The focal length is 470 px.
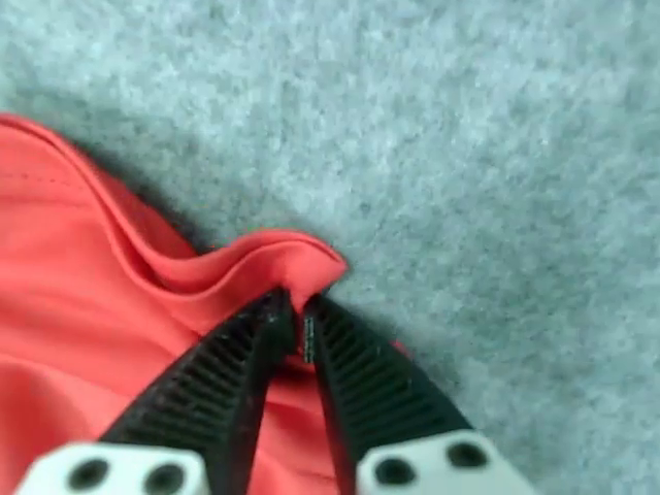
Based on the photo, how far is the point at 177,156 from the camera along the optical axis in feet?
0.355

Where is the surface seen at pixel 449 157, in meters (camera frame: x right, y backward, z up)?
(0.026, -0.099, 0.018)

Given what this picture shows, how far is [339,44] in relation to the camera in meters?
0.091

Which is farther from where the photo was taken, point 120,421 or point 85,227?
point 85,227

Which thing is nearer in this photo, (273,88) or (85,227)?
(273,88)

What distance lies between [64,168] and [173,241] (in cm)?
2.9

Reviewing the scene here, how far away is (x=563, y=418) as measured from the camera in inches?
5.04

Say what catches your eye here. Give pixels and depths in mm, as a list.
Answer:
- red shirt (93, 300): 123 mm

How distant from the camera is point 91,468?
0.076m

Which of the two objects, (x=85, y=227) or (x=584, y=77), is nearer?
(x=584, y=77)

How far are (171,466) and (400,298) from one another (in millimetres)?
64

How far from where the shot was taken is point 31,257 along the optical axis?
0.394ft

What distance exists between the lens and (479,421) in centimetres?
13.1

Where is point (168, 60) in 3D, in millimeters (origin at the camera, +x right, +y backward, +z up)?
(-32, -97, 37)

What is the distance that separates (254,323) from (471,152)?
6.3 cm

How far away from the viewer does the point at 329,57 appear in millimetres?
93

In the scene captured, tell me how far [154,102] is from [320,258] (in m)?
0.051

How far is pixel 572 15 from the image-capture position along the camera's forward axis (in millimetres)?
85
